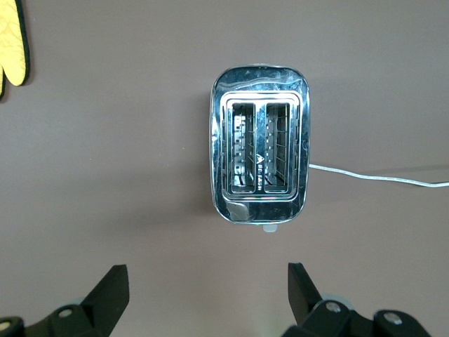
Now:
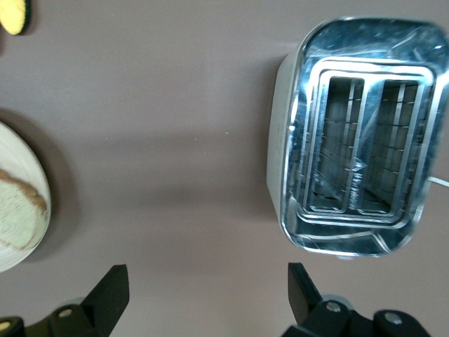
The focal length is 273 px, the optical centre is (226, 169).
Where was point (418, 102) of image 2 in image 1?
[290, 115]
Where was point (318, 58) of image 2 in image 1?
[223, 92]
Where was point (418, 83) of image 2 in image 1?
[289, 103]
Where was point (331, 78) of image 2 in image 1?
[233, 104]
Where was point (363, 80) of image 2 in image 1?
[253, 104]
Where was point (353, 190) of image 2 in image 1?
[258, 177]
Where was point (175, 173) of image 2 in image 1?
[145, 182]
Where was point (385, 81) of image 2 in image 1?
[267, 104]
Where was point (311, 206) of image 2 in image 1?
[233, 190]
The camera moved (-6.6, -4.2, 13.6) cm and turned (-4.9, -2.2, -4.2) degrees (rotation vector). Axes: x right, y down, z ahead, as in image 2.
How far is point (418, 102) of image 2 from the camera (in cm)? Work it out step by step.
Match in image 1: (290, 115)
Lens distortion: small
Without the rotation = (290, 115) rotated by (4.9, 2.2, 4.2) degrees = (307, 95)
Parallax in x = 307 - 418 = -111 px
Pixels from centre = 307 - 226 = 81 px
Depth = (focal length * move right - pixels from centre * move ahead) / parallax = (273 * (-6.6) - 81 * 13.6) / (-111) = (-1801.8 - 1101.6) / (-111) = -2903.4 / (-111) = 26.2 cm
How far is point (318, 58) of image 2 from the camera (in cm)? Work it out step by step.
Match in image 1: (223, 92)
Lens distortion: small
Without the rotation = (223, 92) rotated by (4.9, 2.2, 4.2) degrees = (240, 66)
Parallax in x = 240 - 318 = -78 px
Pixels from centre = 240 - 226 = 14 px
Depth = (focal length * move right - pixels from centre * move ahead) / parallax = (273 * (-6.6) - 14 * 13.6) / (-78) = (-1801.8 - 190.4) / (-78) = -1992.2 / (-78) = 25.5 cm
